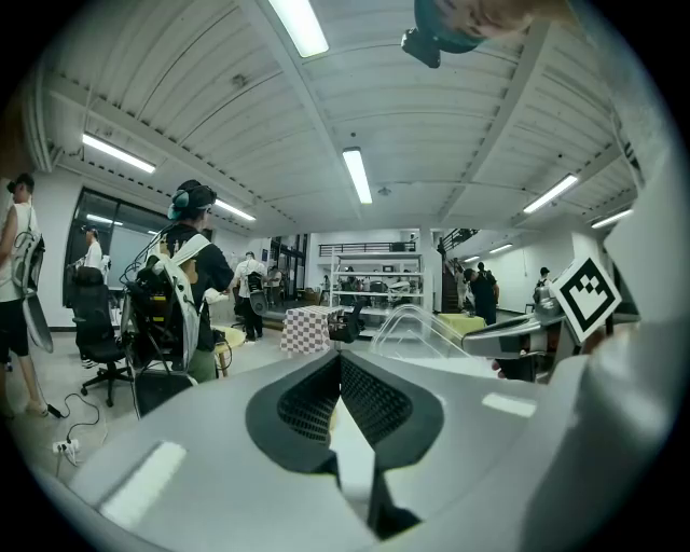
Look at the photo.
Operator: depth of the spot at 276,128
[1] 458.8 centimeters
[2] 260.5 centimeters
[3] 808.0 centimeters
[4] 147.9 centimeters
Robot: 4
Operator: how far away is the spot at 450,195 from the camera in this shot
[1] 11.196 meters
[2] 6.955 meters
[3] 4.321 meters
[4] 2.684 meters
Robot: 4
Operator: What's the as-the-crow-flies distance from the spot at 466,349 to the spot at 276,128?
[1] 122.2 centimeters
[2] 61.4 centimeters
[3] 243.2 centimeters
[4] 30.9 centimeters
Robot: 3
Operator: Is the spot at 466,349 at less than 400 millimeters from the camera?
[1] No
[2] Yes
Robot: 2
